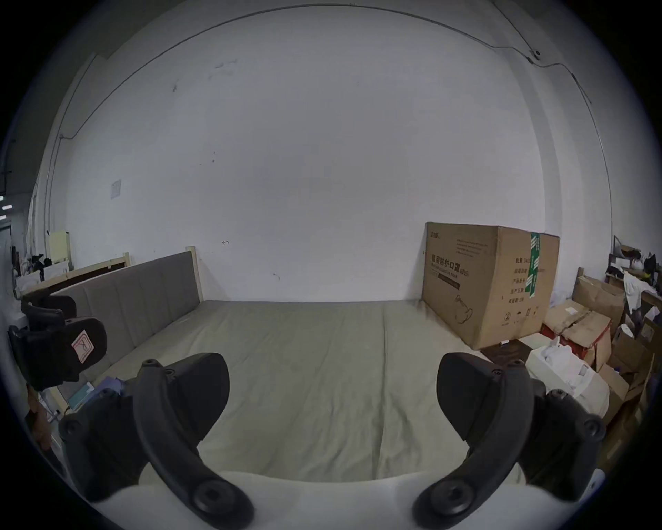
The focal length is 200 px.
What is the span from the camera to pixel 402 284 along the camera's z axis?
1170 mm

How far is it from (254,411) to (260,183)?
111.1cm

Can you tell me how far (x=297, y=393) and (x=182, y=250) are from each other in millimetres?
1255

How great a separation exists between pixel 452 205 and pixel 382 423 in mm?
1206

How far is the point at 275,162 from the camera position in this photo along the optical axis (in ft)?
3.359

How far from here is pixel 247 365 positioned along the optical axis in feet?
1.941

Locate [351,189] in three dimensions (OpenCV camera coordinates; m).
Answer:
(0.119, -0.428, 1.058)

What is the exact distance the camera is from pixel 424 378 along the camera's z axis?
51.0 cm

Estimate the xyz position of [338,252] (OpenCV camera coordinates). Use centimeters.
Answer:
(4.6, -7.5, 113.5)

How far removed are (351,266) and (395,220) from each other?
37.7cm

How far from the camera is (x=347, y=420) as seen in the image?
0.392 m

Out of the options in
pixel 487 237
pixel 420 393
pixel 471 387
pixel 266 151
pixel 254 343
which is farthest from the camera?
pixel 266 151

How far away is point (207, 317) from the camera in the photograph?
0.938 meters

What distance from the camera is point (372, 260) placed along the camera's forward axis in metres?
1.143

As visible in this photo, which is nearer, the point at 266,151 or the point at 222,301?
the point at 266,151

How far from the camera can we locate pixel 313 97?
0.917 meters

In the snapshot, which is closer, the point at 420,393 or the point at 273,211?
the point at 420,393

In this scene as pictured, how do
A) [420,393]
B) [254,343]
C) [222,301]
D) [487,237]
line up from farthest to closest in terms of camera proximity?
1. [222,301]
2. [254,343]
3. [487,237]
4. [420,393]

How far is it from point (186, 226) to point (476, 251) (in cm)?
166.5

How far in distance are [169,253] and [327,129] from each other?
54.58 inches

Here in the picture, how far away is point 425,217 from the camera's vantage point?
1.081 meters

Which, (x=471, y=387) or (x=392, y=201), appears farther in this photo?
(x=392, y=201)

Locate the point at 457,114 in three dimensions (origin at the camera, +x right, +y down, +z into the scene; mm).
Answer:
(868, -1033, 888)
